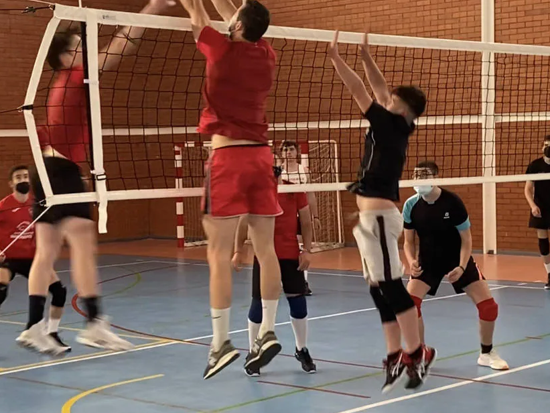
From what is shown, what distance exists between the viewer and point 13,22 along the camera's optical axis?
18.1m

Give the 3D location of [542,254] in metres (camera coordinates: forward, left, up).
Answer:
(12.21, -3.12, -0.56)

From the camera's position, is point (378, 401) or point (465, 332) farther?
point (465, 332)

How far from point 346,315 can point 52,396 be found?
13.7 ft

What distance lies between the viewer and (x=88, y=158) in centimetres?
618

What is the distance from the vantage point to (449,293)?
12.2m

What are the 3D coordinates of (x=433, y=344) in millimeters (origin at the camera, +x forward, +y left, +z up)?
(8941, -1362, -1182)

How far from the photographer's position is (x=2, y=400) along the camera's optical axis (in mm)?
6990

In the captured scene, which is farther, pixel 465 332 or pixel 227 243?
pixel 465 332

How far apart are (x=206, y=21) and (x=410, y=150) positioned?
11.3 metres

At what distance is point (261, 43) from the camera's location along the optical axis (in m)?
5.63

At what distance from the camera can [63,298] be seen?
8537 mm

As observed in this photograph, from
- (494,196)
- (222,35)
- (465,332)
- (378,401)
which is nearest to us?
(222,35)

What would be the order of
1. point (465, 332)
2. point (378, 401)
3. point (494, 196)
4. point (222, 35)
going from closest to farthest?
point (222, 35) → point (378, 401) → point (465, 332) → point (494, 196)

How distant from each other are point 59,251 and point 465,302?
5626 millimetres

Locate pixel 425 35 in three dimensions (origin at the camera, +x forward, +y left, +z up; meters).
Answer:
(16.70, -2.40, 2.73)

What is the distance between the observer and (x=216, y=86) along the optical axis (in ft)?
17.8

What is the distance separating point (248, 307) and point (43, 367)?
354 centimetres

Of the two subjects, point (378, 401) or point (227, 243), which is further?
point (378, 401)

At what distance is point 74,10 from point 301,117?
42.2 ft

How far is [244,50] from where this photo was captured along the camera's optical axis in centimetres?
540

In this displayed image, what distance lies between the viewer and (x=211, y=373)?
5.52 m

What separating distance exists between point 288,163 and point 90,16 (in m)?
3.35
